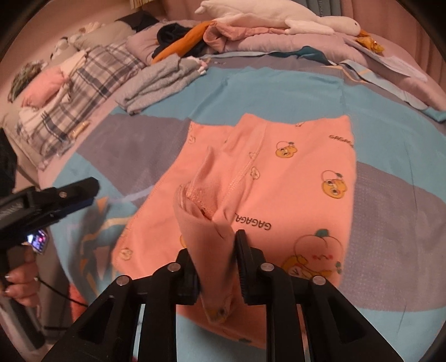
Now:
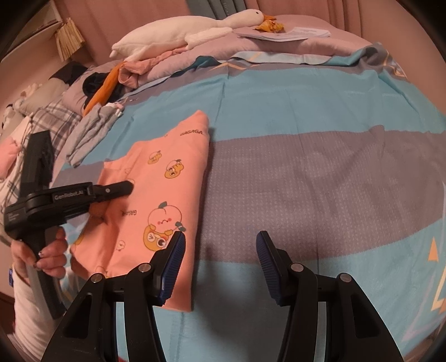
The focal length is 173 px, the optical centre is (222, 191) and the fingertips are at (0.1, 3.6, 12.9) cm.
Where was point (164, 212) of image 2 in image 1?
[324, 245]
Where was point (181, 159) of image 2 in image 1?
[342, 176]
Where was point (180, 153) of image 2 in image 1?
[337, 165]
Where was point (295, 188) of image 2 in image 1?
[408, 243]
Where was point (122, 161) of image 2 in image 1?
[226, 132]
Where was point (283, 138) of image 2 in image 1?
[403, 185]
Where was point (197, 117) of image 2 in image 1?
[347, 124]
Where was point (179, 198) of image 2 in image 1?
[343, 230]
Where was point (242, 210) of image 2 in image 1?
[372, 253]
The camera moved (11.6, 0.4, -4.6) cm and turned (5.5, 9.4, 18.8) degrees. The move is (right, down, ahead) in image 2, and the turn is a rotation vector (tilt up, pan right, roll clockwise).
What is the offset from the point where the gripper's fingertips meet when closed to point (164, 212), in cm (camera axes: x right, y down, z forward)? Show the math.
Match in image 1: (324, 245)
Lens distortion: too large to triangulate
Depth ~ 16.1 cm
Right of the camera ~ -5.7 cm
Down from the camera ~ 2.1 cm
Offset = (right, down, depth) - fingertips = (-5.7, 2.1, 16.1) - (0.1, 3.6, 12.9) = (-5.8, -1.5, 3.2) cm
Would the fingertips close on that exact spot? no
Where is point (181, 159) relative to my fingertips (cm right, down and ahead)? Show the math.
Match in image 1: (342, 176)
Lens distortion: too large to triangulate
Depth ~ 18.9 cm
Right of the camera ~ -4.6 cm
Down from the camera ~ -3.6 cm
Offset = (right, down, depth) - fingertips = (-4.6, -3.6, 18.9) - (0.1, 3.6, 12.9) = (-4.7, -7.2, 6.0) cm
Would the fingertips close on that exact spot? no
